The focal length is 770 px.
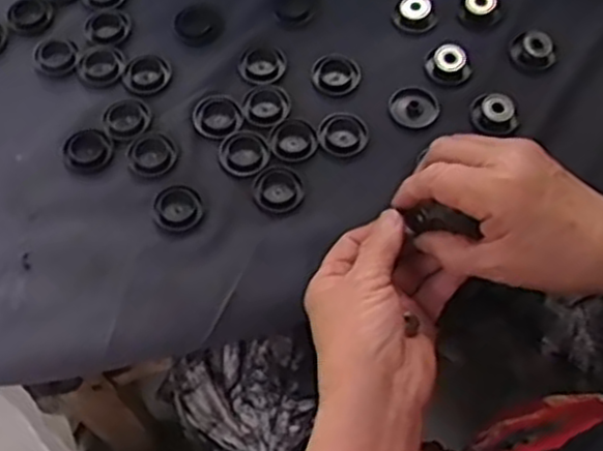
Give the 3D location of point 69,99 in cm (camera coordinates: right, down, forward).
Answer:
(-16.4, -8.9, 54.0)

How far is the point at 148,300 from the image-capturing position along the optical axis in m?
0.484

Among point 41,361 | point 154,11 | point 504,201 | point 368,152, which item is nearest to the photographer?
point 504,201

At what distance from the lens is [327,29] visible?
1.881ft

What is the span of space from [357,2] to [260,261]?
0.222 meters

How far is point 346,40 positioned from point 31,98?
23.0 cm

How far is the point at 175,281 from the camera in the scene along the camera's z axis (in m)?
0.487

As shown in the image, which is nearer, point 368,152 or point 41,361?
point 41,361

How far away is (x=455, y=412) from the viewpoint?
881 millimetres

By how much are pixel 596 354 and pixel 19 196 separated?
0.418 meters

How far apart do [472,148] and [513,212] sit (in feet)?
0.158

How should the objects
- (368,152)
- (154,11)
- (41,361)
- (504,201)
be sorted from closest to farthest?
1. (504,201)
2. (41,361)
3. (368,152)
4. (154,11)

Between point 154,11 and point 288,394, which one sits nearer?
point 288,394

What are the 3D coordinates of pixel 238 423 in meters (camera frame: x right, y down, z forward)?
(-0.046, 0.145, 0.562)

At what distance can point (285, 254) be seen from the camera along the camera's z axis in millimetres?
492

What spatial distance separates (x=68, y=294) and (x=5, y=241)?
0.189 feet

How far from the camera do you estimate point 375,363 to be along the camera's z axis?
398mm

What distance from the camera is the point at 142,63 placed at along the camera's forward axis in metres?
0.547

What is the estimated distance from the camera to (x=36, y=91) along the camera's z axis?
1.782 feet

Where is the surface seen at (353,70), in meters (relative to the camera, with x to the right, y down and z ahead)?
(0.037, -0.111, 0.552)

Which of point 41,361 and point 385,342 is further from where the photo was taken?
point 41,361

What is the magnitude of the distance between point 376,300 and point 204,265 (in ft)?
0.435

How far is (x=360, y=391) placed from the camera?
395mm
